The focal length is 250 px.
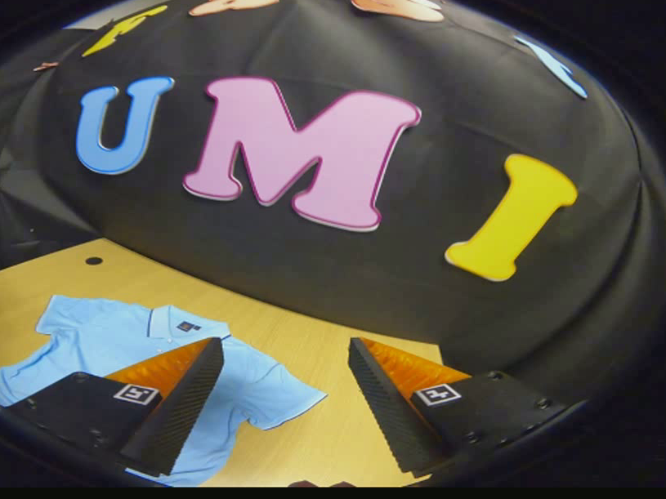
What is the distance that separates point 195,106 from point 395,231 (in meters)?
0.449

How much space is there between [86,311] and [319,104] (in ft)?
2.165

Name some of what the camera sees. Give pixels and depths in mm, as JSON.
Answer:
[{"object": "worktop", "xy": [335, 428], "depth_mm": 339}]

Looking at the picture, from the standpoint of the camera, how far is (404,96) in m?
0.296

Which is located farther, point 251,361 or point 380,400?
point 251,361

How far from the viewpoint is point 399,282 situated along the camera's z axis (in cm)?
52.1

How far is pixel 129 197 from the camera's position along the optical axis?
0.437 metres

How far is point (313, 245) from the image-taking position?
484 millimetres

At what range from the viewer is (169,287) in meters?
0.542

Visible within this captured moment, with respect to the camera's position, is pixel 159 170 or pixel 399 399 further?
pixel 159 170

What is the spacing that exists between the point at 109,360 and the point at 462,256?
28.66 inches

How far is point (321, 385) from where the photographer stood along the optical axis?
17.46 inches

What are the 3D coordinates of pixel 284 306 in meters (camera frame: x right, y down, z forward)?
(-0.123, 0.170, 0.626)

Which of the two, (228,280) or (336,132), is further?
(228,280)

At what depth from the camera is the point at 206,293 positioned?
587 millimetres

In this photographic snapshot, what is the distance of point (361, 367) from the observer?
122 mm

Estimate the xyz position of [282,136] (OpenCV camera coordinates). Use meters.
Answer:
(-0.073, -0.207, 0.353)

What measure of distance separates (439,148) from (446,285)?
331 mm
